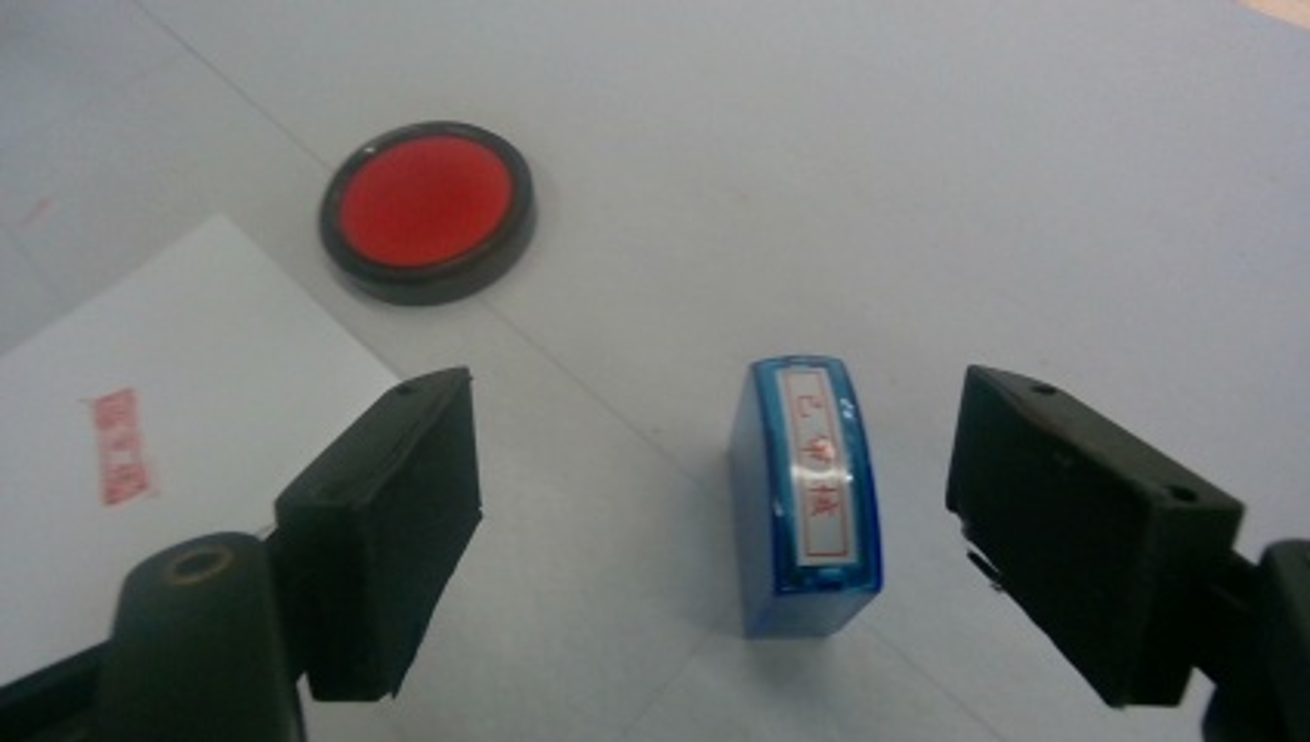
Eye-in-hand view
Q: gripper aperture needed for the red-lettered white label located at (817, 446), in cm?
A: The red-lettered white label located at (817, 446): about 1.0 centimetres.
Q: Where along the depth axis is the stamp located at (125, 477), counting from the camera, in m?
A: Roughly 0.186 metres from the viewpoint.
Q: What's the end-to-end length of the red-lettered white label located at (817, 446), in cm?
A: close to 3.6 centimetres
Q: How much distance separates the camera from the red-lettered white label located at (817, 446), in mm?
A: I'd say 122 millimetres.
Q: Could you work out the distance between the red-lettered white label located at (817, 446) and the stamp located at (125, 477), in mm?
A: That's roughly 190 millimetres.
